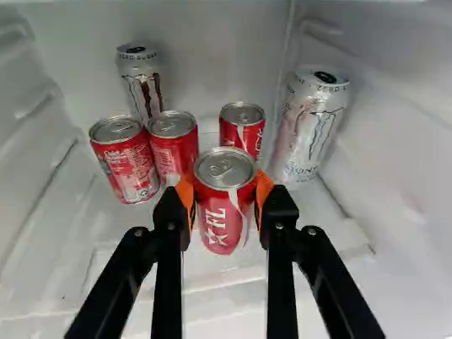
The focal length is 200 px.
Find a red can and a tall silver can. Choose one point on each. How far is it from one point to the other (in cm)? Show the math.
Red can: pixel (120, 144), depth ≈ 20.2 cm
Tall silver can: pixel (314, 98), depth ≈ 19.9 cm
Difference across the image ≈ 20.0 cm
Depth difference = 20.2 − 19.9 = 0.3 cm
Distance = √(difference across the image² + depth difference²) = √(20.0² + 0.3²) = 20.0 cm
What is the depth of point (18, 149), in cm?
23.3
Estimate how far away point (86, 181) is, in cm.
36.2
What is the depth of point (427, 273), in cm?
16.4
